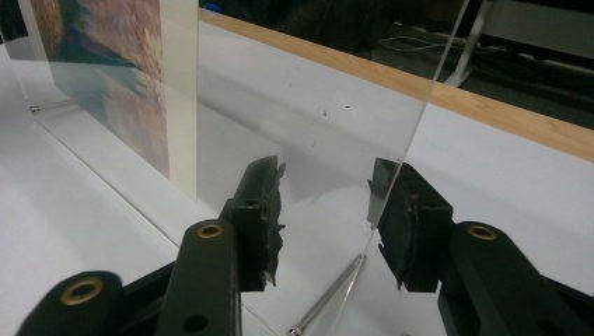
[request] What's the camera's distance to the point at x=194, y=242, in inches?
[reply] 2.8
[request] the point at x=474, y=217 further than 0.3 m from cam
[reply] No.
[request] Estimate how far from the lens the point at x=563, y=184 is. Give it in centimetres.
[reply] 23.9
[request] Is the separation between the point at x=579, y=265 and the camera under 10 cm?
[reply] No.
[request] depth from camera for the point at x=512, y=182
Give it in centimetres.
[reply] 24.0
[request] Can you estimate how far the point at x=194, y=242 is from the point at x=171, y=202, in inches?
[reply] 6.7
